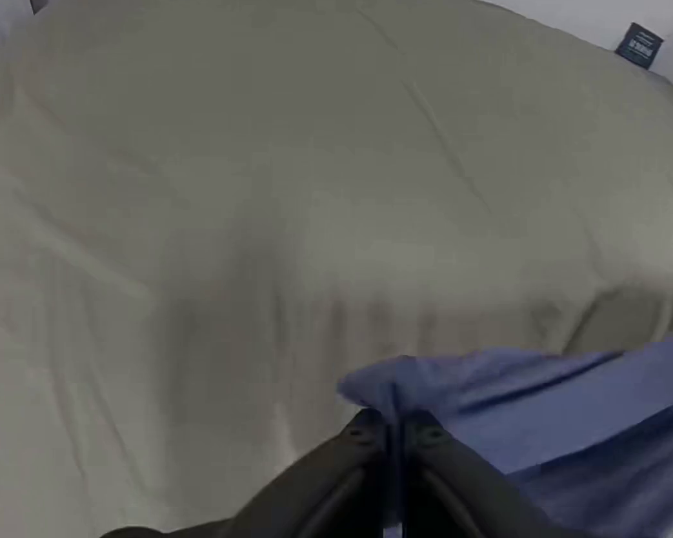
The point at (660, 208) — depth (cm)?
It's about 40.4 cm away.
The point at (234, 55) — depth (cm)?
It's about 43.9 cm away.
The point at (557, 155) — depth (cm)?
It's about 41.6 cm away.
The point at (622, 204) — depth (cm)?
It's about 39.0 cm away.
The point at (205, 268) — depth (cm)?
It's about 28.6 cm away.
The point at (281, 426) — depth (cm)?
It's about 23.6 cm away.
